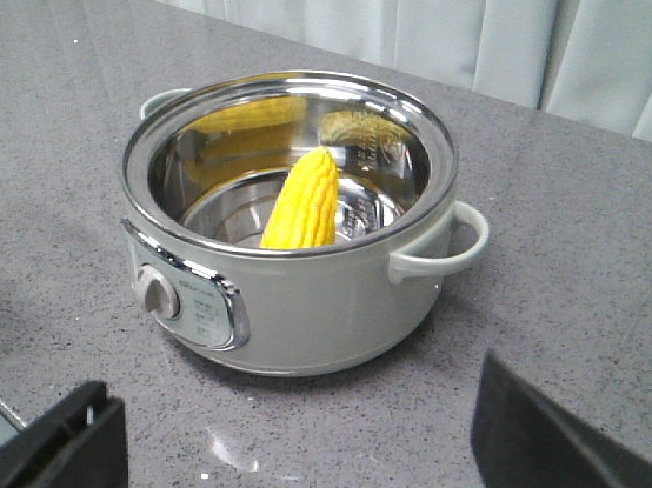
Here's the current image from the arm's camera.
Q1. Suppose a sheet of paper hides the photo's right half. Would most of the pot at x=211, y=154 be hidden?
A: yes B: no
A1. B

Q2. If you stood opposite the camera facing the lens, which side is the pot at x=211, y=154 on, right or left?
A: left B: right
A2. B

